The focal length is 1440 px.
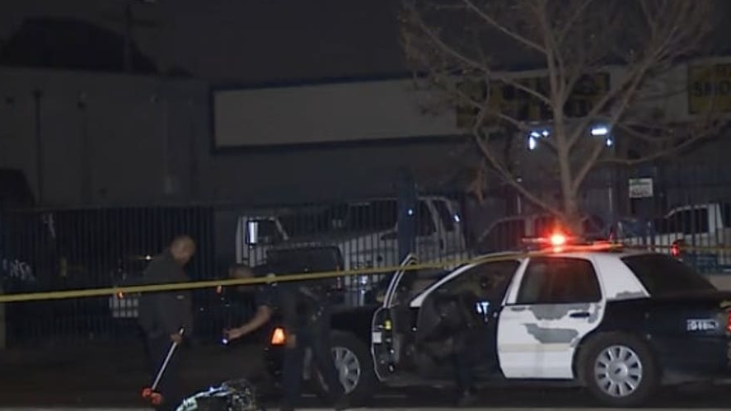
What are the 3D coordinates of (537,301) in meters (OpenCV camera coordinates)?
(1.71, 0.96, 14.31)

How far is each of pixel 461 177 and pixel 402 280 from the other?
12961mm

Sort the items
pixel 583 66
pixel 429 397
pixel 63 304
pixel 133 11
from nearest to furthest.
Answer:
pixel 429 397 → pixel 583 66 → pixel 63 304 → pixel 133 11

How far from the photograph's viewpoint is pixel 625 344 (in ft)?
45.3

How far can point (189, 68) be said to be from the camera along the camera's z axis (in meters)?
39.9

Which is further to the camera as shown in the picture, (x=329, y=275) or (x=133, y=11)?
(x=133, y=11)

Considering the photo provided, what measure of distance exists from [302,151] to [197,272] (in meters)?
12.1

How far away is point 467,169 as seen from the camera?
2709 centimetres

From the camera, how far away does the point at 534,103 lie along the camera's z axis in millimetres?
26406

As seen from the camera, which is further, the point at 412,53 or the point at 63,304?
the point at 63,304

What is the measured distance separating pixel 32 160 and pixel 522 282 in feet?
87.2

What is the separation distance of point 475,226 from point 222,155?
51.4 ft

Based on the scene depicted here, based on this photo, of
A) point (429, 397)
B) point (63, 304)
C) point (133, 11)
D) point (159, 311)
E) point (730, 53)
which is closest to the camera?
point (159, 311)

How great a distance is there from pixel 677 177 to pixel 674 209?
471 millimetres

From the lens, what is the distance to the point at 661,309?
1370cm

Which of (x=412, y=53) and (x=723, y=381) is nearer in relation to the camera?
(x=723, y=381)

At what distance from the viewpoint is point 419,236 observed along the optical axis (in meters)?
21.6

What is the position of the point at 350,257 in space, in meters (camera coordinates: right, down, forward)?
(-0.23, 0.80, 22.11)

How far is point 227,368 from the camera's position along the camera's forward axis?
1961cm

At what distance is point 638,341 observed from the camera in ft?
45.0

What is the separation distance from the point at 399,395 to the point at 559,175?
18.1 feet

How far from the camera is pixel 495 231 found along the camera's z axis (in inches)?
863

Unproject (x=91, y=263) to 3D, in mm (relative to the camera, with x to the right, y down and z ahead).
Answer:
(-4509, 952, 23880)
